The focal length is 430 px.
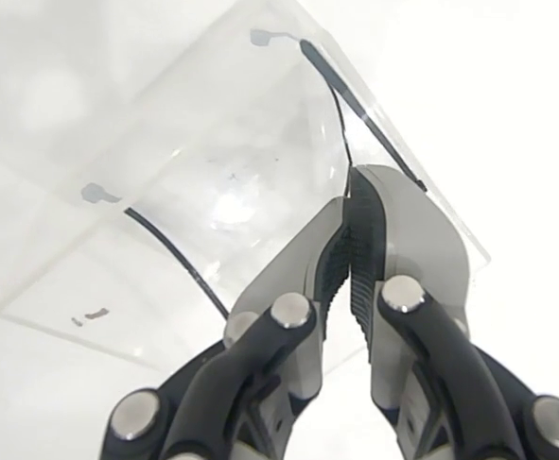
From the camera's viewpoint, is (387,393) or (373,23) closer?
(387,393)

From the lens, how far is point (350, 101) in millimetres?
128

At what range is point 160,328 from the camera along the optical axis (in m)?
0.181

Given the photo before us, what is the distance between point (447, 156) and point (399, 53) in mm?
47

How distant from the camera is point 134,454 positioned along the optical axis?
0.245 feet

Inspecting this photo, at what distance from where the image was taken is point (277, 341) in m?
0.082

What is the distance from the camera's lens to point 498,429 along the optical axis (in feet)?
0.205

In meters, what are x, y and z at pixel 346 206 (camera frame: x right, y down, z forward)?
(0.019, -0.007, 0.112)

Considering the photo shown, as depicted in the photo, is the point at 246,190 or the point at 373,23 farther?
the point at 246,190

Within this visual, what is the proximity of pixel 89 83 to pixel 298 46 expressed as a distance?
5.5 cm

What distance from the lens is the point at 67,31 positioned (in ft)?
0.349

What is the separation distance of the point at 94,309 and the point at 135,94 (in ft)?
0.280

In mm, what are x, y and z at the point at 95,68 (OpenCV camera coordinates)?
(-45, -42, 112)

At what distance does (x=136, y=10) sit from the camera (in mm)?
105

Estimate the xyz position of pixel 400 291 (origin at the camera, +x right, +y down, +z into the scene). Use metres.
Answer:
(0.024, 0.012, 0.081)

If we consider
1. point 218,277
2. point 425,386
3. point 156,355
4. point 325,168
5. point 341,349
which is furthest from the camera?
point 341,349

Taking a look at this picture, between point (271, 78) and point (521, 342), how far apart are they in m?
0.233

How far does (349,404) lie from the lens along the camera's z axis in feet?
0.833

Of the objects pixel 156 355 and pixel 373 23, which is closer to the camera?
pixel 373 23

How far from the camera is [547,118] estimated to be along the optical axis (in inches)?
5.65

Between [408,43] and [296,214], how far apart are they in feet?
0.228

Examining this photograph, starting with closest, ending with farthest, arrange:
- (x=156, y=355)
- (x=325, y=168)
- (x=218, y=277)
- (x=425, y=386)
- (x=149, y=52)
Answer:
(x=425, y=386) → (x=149, y=52) → (x=325, y=168) → (x=218, y=277) → (x=156, y=355)

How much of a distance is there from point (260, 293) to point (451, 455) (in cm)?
4.7
